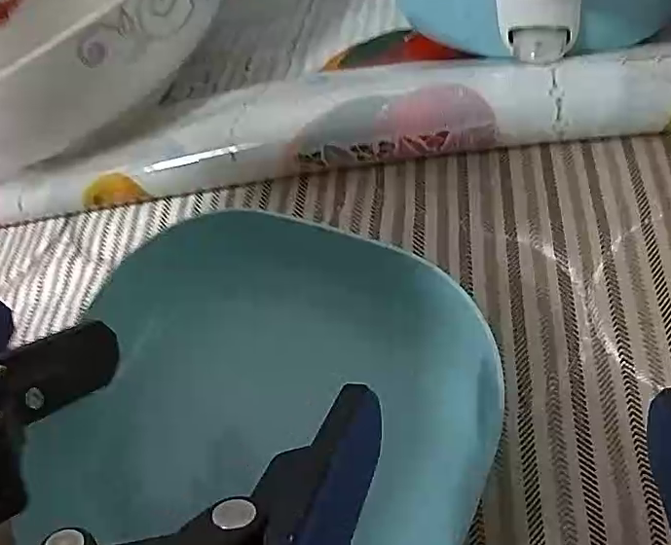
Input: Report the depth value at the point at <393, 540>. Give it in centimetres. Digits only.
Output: 13.8
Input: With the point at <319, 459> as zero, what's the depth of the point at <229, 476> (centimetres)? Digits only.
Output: 8.2
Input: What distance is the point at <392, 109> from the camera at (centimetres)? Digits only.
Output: 21.0
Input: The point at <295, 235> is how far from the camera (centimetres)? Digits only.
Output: 18.4
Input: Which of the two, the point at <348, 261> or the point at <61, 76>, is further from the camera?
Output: point at <61, 76>
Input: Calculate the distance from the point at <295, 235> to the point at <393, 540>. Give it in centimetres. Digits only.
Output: 9.3
